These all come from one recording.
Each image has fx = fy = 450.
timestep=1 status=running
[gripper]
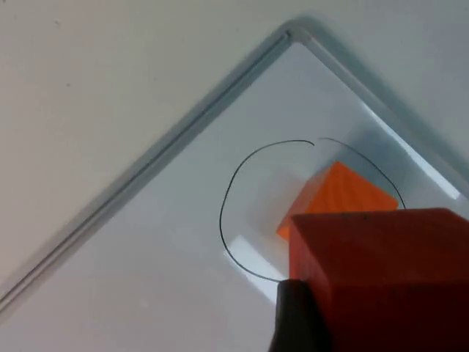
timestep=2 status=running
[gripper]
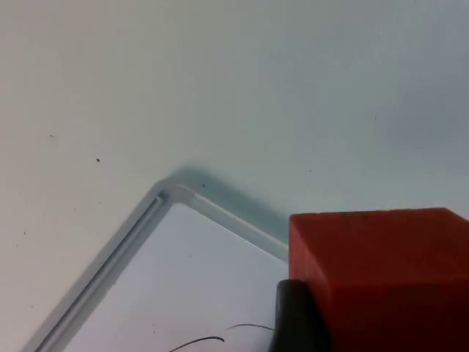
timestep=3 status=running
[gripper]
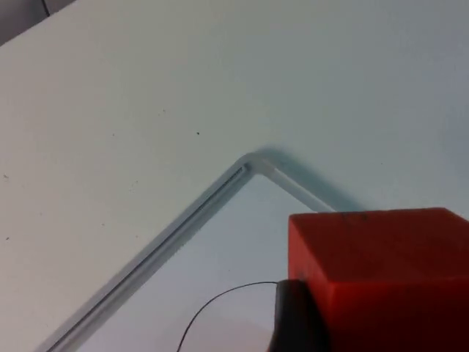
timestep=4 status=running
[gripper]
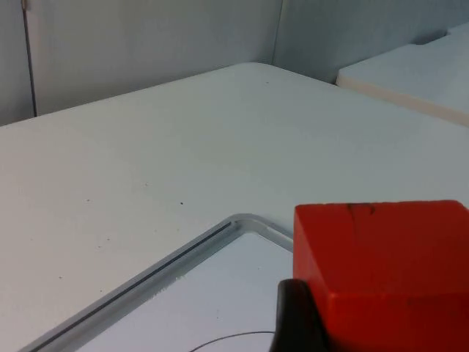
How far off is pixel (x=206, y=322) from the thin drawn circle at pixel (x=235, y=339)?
Estimated: 0.7 in.
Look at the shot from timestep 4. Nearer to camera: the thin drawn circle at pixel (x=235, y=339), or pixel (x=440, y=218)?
I'd say pixel (x=440, y=218).
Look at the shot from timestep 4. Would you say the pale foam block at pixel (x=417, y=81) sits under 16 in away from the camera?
No
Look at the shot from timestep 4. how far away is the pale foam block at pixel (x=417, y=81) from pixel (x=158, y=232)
The distance is about 28.9 in.
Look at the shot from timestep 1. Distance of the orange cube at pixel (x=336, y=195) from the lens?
11.2 in from the camera.
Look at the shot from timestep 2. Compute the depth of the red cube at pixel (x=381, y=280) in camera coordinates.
I'd estimate 4.0 in.
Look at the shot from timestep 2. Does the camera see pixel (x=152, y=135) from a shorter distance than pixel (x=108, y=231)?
No
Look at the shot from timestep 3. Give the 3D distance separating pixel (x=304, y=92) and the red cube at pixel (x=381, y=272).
They're about 12.3 in apart.
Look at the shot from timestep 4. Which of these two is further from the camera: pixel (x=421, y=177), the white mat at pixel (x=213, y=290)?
Pixel (x=421, y=177) is the farther one.
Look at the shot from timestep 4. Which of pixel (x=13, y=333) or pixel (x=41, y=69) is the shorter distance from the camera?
Pixel (x=13, y=333) is in front.
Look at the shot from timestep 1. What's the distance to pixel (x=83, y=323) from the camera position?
About 11.3 in from the camera.
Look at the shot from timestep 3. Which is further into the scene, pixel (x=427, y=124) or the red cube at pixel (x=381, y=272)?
Pixel (x=427, y=124) is more distant.
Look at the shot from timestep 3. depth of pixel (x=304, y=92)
Approximately 15.7 in.
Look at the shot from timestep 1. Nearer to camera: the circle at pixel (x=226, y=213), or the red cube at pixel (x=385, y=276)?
The red cube.
